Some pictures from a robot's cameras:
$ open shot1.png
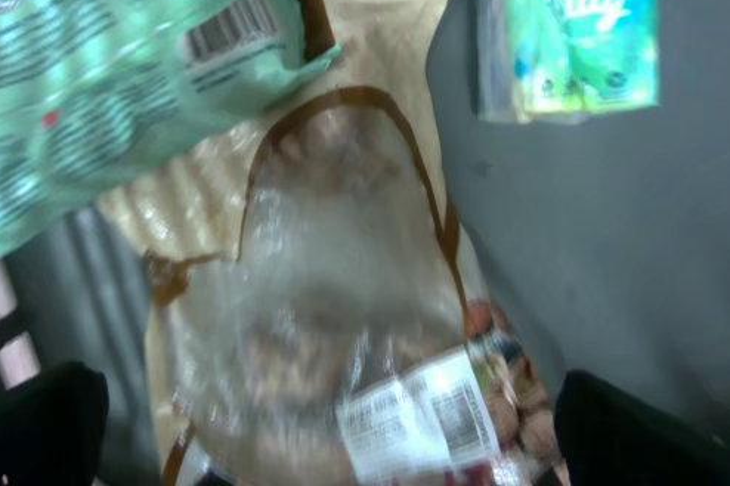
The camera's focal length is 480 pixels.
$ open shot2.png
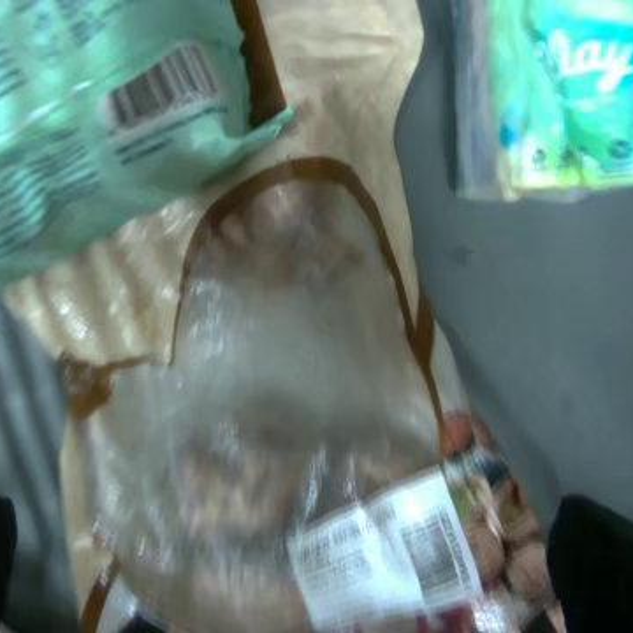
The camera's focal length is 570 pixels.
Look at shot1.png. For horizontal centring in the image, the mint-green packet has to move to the left.
